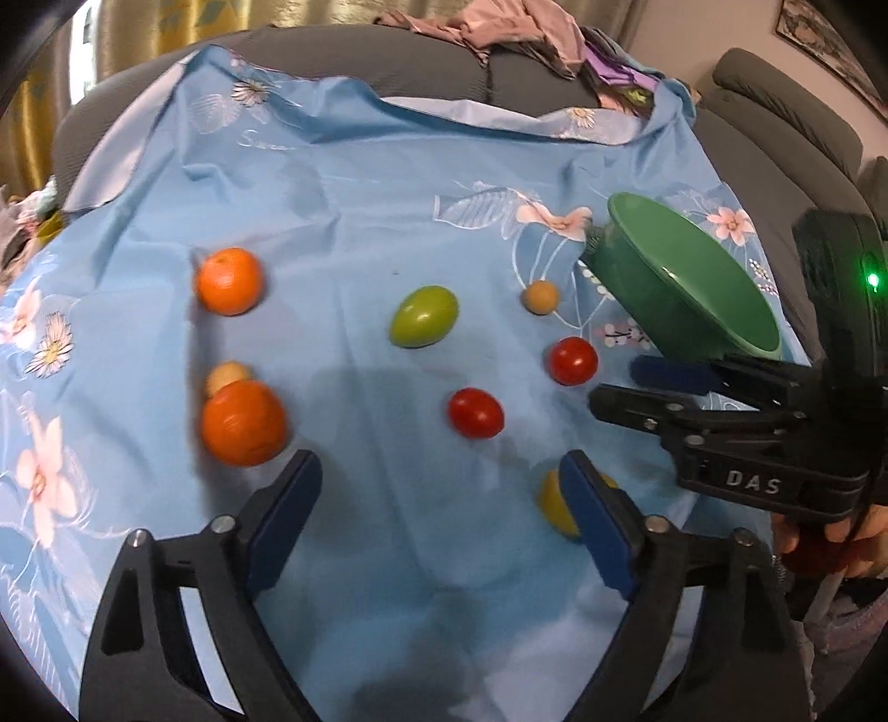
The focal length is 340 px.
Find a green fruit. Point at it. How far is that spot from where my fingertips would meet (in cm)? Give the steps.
Where the fingertips would meet: pixel (444, 451), depth: about 13.1 cm
Green fruit: pixel (427, 314), depth: about 19.3 cm
Ahead = object depth - fingertip depth = 19.3 - 13.1 = 6.2 cm
Right of the fingertips: about -1.0 cm
Down from the fingertips: about -6.2 cm
Distance = sqrt(ahead^2 + right^2 + down^2) = sqrt(6.2^2 + (-1.0)^2 + (-6.2)^2) = 8.8 cm
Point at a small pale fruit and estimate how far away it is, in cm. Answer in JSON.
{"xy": [229, 372], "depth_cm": 14.9}
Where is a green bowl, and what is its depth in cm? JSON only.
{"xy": [670, 304], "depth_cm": 18.7}
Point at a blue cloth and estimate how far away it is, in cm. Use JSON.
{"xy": [427, 592], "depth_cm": 12.9}
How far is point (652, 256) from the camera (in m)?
0.315
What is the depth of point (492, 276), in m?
0.262
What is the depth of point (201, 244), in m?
0.190
